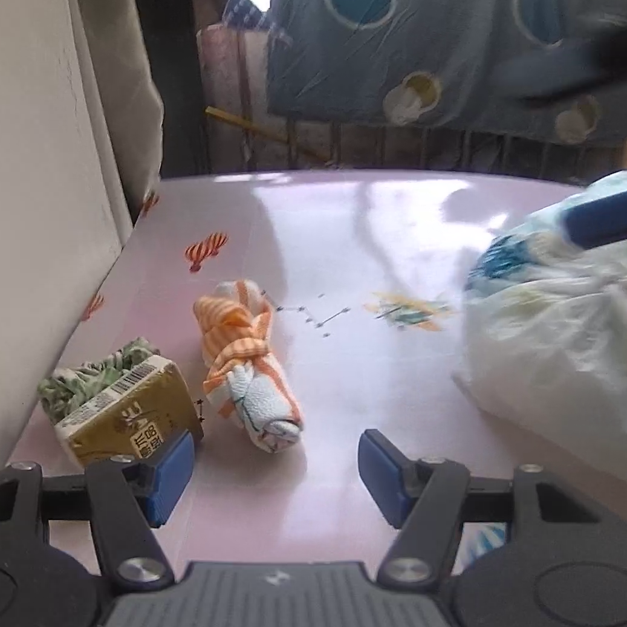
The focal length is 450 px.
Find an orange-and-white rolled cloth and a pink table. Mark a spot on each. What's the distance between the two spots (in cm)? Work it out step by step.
Orange-and-white rolled cloth: pixel (250, 372), depth ≈ 26.2 cm
Pink table: pixel (332, 259), depth ≈ 40.0 cm
Gap across the image ≈ 11.0 cm
Depth gap = 40.0 − 26.2 = 13.8 cm
Straight-line distance = √(gap across the image² + depth gap²) = √(11.0² + 13.8²) = 17.6 cm
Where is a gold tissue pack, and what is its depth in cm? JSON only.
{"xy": [127, 411], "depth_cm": 22.1}
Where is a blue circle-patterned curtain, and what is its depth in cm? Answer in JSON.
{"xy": [453, 23], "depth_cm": 105.2}
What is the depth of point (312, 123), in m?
1.436
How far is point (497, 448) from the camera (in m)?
0.233
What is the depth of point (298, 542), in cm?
20.3
